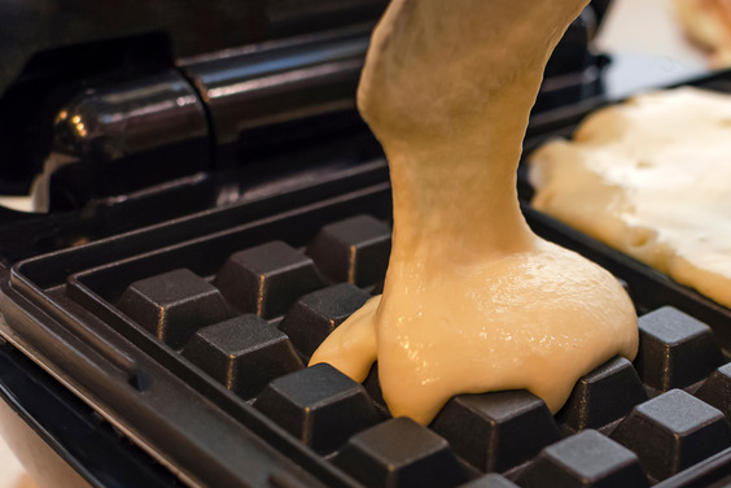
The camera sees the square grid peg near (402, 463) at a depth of 10.4 in.
